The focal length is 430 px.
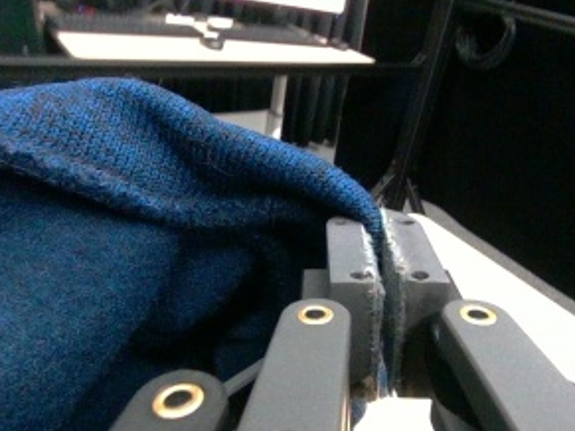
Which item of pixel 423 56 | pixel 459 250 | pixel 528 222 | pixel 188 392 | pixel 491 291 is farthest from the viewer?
pixel 423 56

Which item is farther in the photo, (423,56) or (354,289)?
(423,56)

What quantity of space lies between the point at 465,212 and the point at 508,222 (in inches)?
8.56

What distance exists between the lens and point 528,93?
4.827 ft

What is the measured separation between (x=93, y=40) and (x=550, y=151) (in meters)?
1.506

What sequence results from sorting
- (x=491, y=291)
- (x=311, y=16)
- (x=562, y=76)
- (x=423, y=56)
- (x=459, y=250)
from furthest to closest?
(x=311, y=16), (x=423, y=56), (x=562, y=76), (x=459, y=250), (x=491, y=291)

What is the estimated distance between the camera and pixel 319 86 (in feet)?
8.439

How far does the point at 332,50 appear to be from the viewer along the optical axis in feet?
5.610

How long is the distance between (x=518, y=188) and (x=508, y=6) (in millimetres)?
652

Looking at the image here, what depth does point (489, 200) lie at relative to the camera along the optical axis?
5.500 feet

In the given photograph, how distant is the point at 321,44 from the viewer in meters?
1.788

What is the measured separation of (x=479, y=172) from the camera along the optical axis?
5.593 feet

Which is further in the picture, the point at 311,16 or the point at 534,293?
the point at 311,16

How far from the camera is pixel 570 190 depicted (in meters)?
1.372

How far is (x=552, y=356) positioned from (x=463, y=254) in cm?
22.4

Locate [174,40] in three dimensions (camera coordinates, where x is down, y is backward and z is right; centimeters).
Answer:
(-55.8, -141.5, -35.5)

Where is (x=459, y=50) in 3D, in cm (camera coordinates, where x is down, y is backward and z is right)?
(-68.5, -171.6, 71.4)

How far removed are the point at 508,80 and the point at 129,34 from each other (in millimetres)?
1342

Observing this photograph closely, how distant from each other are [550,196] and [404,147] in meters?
0.667

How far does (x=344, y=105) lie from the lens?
182.4cm

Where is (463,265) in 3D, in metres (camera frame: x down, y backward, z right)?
(0.085, -0.697, 0.298)

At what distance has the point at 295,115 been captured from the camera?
2617 millimetres
